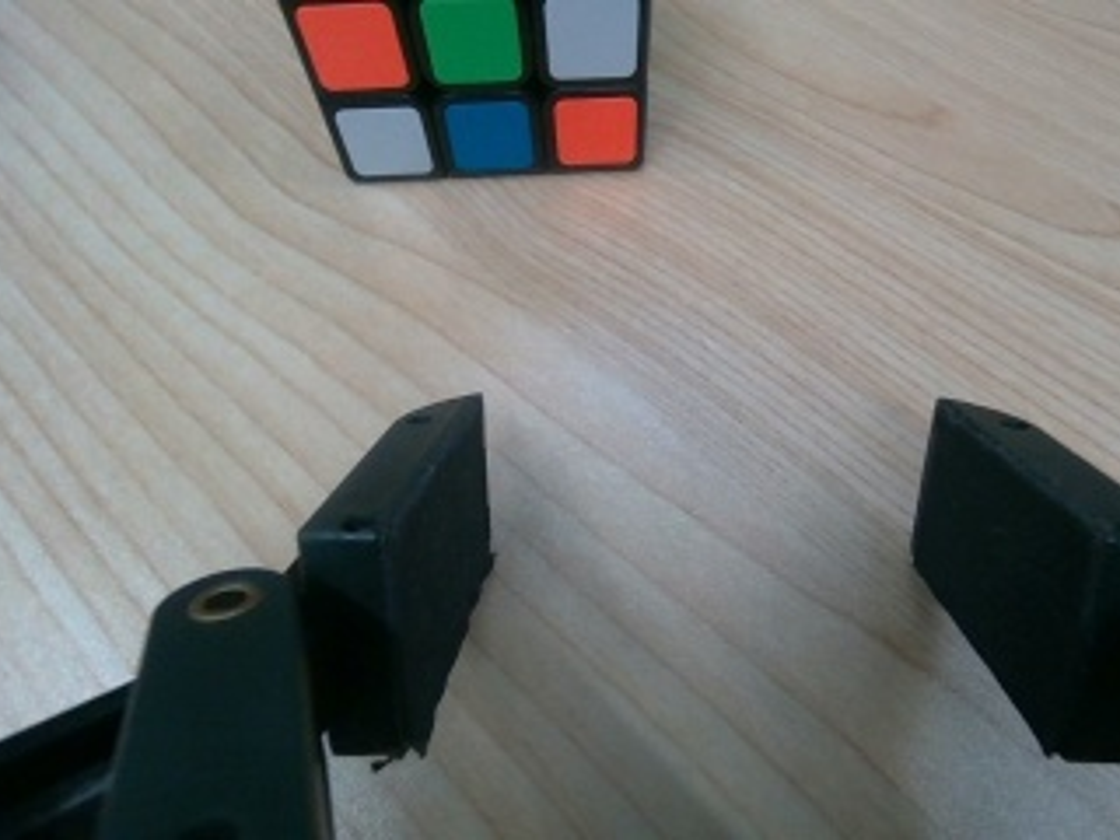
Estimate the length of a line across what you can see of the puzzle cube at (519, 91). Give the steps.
Physical size ≈ 5.4 cm
Edges: (316, 91), (645, 91)
Apparent size = 645 − 316 = 329 px
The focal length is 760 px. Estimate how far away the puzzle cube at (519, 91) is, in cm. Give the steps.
Distance from the camera = focal length × physical size / apparent size = 760 × 5.4 / 329 = 12.5 cm
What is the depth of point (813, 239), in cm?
13.7
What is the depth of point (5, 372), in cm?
11.9
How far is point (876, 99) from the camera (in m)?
0.158
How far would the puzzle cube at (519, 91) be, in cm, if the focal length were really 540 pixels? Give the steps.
Distance from the camera = focal length × physical size / apparent size = 540 × 5.4 / 329 = 8.9 cm
